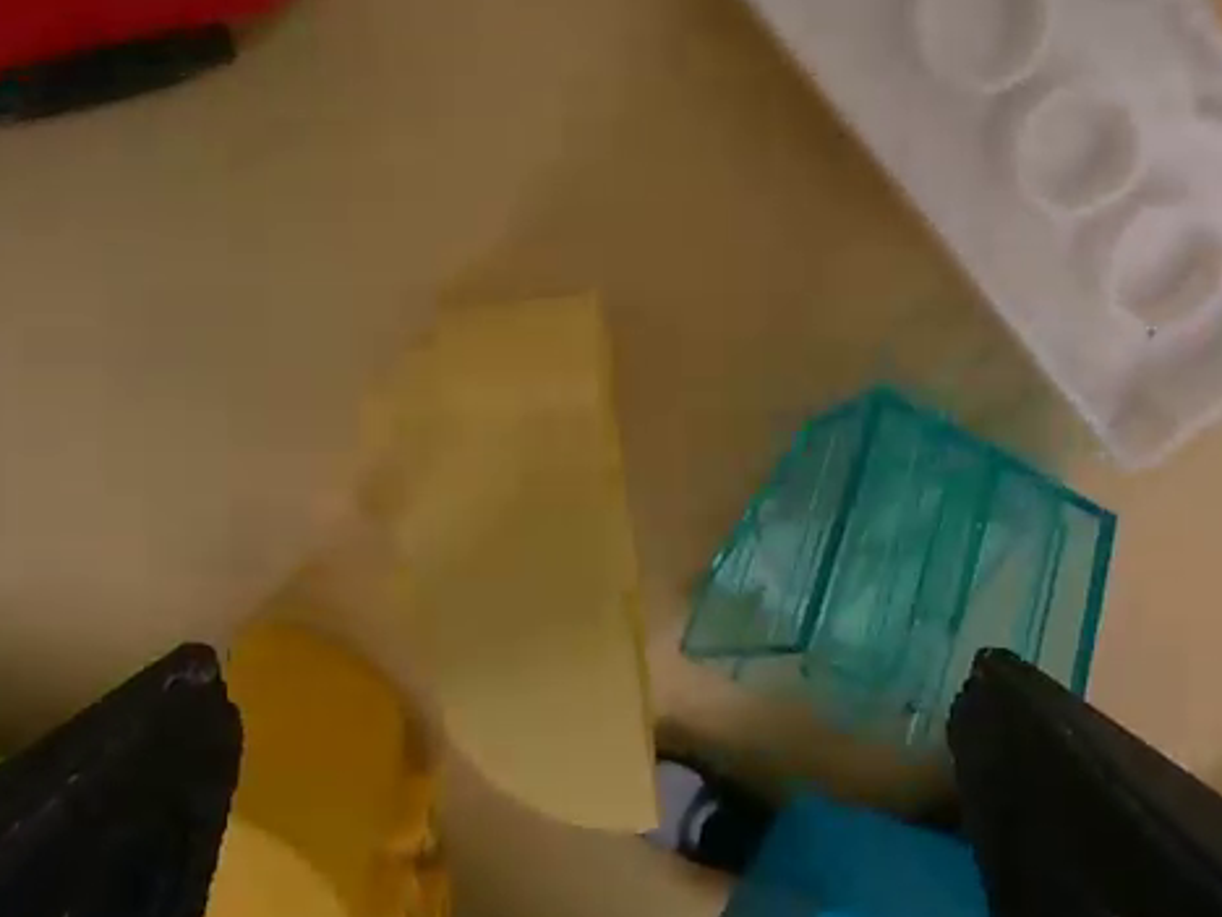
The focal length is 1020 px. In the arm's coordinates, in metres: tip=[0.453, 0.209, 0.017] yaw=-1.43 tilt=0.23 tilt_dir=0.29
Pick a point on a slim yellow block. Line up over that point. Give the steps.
Slim yellow block: at (523, 576)
Going straight down, the gripper lands at: (589, 688)
Offset right in the picture ≈ -0.005 m
Offset up in the picture ≈ 0.012 m
Picture right, in the arm's axes = (cos(yaw), sin(yaw)) = (cos(-1.43), sin(-1.43)) = (0.140, -0.990)
Picture up, in the arm's axes = (-sin(yaw), cos(yaw)) = (0.990, 0.140)
Move = offset right · picture right + offset up · picture up = -0.005 · (0.140, -0.990) + 0.012 · (0.990, 0.140) = (0.011, 0.007) m
New position = tip + move = (0.453, 0.209) + (0.011, 0.007) = (0.464, 0.216) m
Distance to move = √(0.011² + 0.007²) = 0.013 m
Lined up to begin with (within 0.02 m)? 0.013 < 0.02, so yes
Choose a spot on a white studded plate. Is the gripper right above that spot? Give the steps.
White studded plate: at (980, 27)
Going straight down, the gripper lands at: (589, 688)
Offset right in the picture ≈ 0.039 m
Offset up in the picture ≈ 0.061 m
Picture right, in the arm's axes = (cos(yaw), sin(yaw)) = (cos(-1.43), sin(-1.43)) = (0.140, -0.990)
Picture up, in the arm's axes = (-sin(yaw), cos(yaw)) = (0.990, 0.140)
Move = offset right · picture right + offset up · picture up = 0.039 · (0.140, -0.990) + 0.061 · (0.990, 0.140) = (0.066, -0.030) m
New position = tip + move = (0.453, 0.209) + (0.066, -0.030) = (0.519, 0.179) m
Distance to move = √(0.066² + (-0.030)²) = 0.072 m
Lined up (within 0.02 m)? 0.072 ≥ 0.02, so no
